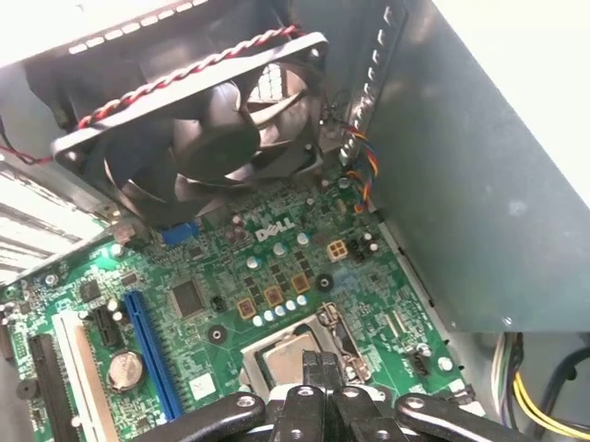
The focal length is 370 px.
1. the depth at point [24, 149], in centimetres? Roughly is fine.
about 14 centimetres
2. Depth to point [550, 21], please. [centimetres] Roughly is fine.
about 12 centimetres
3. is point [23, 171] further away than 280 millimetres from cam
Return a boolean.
false
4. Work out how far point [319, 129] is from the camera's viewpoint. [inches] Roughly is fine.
about 7 inches
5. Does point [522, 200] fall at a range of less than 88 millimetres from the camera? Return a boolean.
false
